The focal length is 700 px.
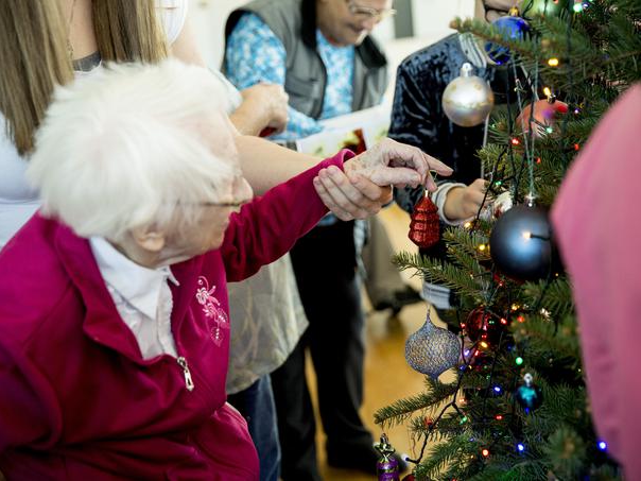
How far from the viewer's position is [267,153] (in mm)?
1241

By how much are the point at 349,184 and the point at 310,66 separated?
106cm

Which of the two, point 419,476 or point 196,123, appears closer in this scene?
point 196,123

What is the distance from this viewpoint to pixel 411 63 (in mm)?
1592

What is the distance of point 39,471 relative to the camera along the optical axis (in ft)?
3.09

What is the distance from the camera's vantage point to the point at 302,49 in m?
2.03

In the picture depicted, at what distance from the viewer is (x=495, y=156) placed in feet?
3.41

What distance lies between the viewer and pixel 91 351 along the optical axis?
35.3 inches

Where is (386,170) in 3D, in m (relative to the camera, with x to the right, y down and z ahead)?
(0.10, -0.11, 1.07)

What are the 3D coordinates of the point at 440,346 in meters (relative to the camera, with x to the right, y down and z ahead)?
(0.18, 0.16, 1.07)

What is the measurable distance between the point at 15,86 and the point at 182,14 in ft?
1.28

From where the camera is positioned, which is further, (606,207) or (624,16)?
(624,16)

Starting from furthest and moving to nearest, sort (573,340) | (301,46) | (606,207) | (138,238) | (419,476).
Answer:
(301,46), (419,476), (138,238), (573,340), (606,207)

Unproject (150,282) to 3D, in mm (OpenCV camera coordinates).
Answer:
(-227, 57, 939)

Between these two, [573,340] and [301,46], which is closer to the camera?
[573,340]

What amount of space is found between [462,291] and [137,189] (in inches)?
20.2

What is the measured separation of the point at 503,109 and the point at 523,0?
29cm

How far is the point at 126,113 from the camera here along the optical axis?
0.86 m

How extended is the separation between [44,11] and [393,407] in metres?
0.82

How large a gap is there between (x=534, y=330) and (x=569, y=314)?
6 cm

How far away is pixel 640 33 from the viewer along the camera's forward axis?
86 cm

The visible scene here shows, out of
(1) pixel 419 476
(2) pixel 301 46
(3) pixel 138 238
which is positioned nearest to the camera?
(3) pixel 138 238

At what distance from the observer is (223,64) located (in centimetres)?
207
